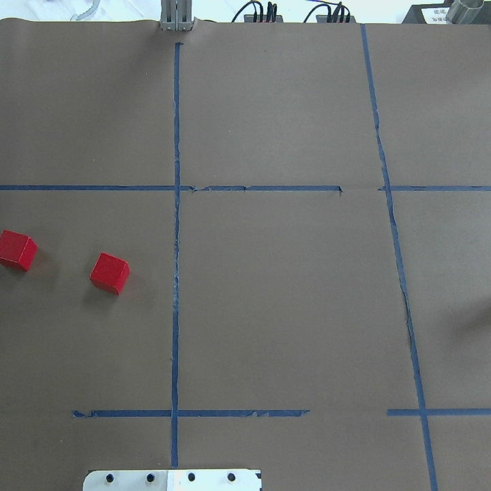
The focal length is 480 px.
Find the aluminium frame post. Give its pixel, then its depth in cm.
(176, 15), 98.9 cm
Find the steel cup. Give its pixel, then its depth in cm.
(460, 11), 107.4 cm
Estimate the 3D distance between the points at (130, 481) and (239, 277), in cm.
36.5
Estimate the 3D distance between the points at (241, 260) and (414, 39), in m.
0.639
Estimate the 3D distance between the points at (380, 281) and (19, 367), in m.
0.632
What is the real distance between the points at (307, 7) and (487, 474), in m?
1.062
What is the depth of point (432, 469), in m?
0.731
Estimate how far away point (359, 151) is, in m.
0.934
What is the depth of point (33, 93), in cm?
97.6
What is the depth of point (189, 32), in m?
1.025
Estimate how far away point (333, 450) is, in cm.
74.0
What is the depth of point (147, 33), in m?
1.026
